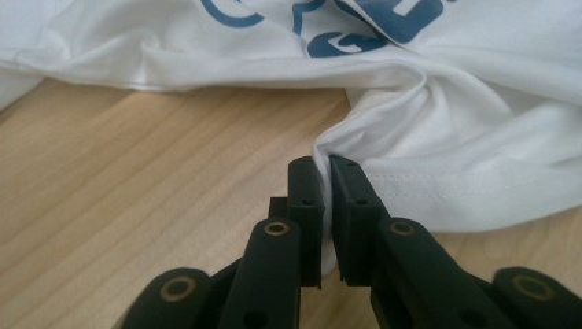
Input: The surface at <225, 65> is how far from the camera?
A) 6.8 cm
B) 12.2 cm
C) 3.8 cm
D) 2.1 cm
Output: B
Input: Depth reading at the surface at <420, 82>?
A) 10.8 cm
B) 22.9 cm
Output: A
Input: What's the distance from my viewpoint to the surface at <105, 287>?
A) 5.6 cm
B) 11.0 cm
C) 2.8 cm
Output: B
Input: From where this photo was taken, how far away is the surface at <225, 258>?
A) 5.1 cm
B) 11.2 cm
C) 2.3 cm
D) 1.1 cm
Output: B
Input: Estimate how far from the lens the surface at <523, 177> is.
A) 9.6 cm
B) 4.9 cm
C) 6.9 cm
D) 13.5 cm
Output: A
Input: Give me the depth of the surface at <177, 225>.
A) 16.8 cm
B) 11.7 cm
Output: B
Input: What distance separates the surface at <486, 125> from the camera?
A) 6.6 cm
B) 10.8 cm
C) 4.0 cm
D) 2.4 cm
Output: B
